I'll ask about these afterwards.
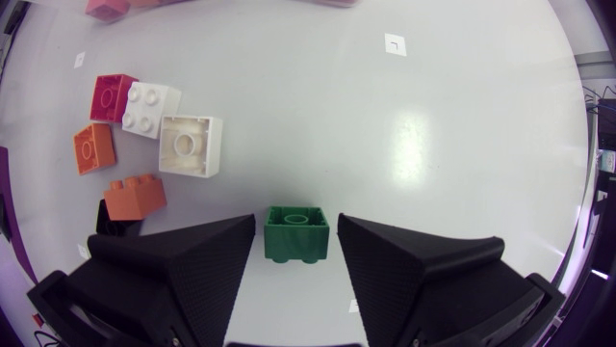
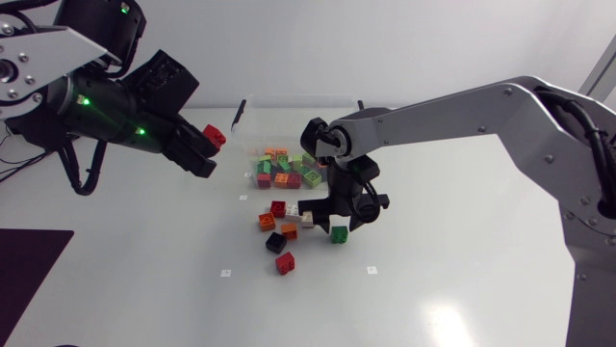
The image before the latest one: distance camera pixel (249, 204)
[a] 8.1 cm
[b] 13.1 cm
[b]
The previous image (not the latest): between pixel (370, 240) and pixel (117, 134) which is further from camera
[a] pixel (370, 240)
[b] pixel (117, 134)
[b]
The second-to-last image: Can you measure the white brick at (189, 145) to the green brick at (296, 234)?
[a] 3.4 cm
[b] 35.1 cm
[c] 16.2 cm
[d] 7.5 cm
[d]
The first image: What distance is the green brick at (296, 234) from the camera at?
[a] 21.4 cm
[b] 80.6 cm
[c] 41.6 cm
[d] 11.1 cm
[d]
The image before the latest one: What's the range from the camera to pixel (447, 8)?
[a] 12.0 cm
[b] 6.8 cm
[a]
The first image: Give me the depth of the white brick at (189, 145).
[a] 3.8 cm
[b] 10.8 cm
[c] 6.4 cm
[b]
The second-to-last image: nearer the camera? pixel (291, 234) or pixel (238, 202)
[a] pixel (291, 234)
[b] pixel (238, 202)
[a]
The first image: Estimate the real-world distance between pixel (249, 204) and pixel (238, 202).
0.7 cm
